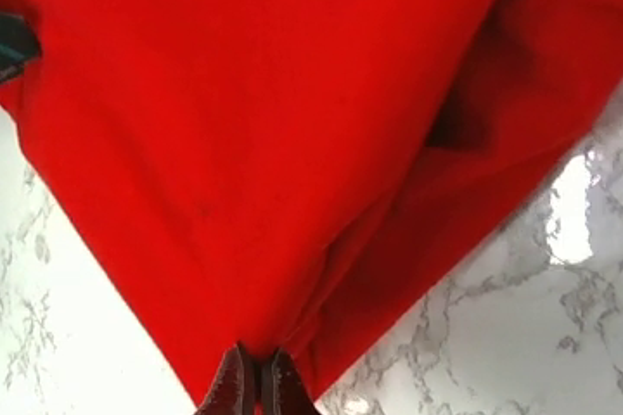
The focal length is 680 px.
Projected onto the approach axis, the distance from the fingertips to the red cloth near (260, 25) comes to 7.1 centimetres.
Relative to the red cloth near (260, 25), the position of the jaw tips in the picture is lower.
